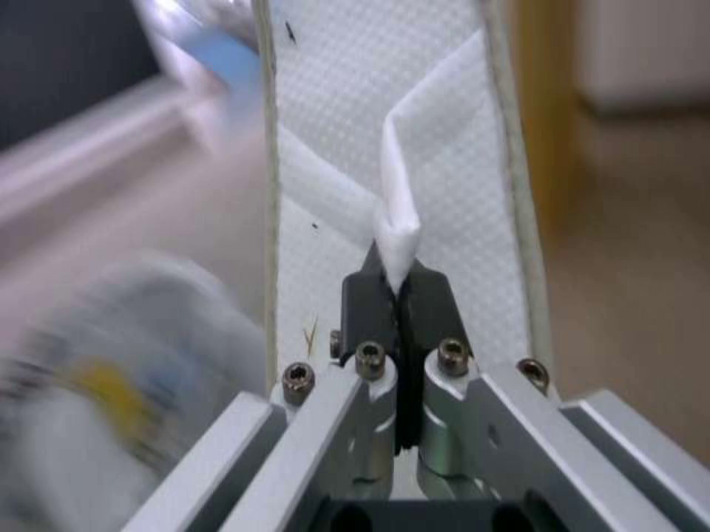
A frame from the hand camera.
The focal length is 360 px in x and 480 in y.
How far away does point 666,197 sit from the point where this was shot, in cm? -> Estimated at 67.1cm.
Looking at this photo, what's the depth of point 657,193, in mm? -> That's 688mm.
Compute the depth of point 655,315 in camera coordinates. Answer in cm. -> Estimated at 53.7cm.
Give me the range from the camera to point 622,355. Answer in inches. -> Maybe 20.3in.
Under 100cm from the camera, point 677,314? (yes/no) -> Yes.
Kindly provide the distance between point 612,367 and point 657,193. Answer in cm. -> About 35.5cm.
